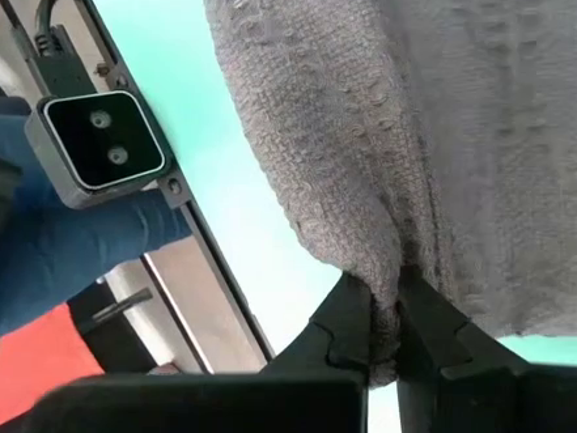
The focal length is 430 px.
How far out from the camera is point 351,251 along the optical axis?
0.097 metres

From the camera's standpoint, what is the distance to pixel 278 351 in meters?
0.248

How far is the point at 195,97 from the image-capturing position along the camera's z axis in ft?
0.738

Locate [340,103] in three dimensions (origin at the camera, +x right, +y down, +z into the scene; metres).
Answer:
(0.013, -0.029, 0.107)

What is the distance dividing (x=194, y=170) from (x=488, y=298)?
16.8 centimetres

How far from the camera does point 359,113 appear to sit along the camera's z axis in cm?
10.7

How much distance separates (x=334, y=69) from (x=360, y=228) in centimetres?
4.1

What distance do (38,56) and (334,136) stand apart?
0.625ft

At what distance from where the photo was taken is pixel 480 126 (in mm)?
121

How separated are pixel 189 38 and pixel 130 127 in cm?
5.5

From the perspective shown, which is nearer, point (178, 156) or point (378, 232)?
point (378, 232)

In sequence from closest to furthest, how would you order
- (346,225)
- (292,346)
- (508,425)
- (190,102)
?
(508,425), (292,346), (346,225), (190,102)

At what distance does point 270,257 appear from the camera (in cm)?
22.8

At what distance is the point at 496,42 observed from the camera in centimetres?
11.9

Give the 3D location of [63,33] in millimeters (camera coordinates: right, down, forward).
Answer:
(-120, -98, 237)

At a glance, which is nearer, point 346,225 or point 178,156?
point 346,225

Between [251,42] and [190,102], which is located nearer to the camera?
[251,42]

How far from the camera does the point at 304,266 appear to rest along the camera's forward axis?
0.215 m

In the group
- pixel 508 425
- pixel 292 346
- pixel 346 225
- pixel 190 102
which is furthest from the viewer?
pixel 190 102

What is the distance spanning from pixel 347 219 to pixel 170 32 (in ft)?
0.565

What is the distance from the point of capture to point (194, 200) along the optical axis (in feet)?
0.830

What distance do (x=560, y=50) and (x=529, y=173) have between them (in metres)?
0.036

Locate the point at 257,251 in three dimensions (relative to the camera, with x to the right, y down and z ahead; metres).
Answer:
(-0.016, 0.019, 0.232)
